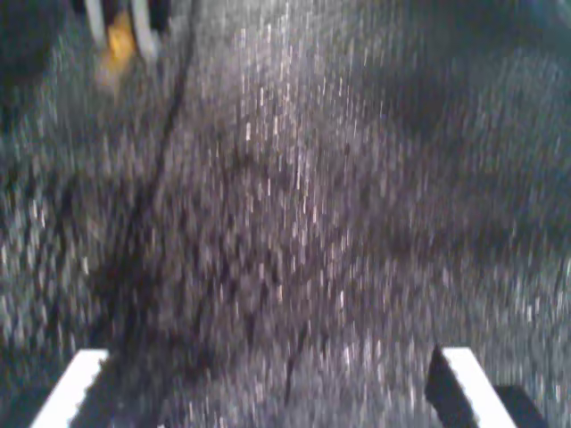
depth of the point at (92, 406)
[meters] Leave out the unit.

0.112

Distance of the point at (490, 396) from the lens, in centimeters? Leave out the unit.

10.5

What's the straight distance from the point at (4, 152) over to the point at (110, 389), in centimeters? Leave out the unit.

32.9

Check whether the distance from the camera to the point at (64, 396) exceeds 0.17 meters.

no

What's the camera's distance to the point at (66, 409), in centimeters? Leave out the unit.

10.4

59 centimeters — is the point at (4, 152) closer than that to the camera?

yes

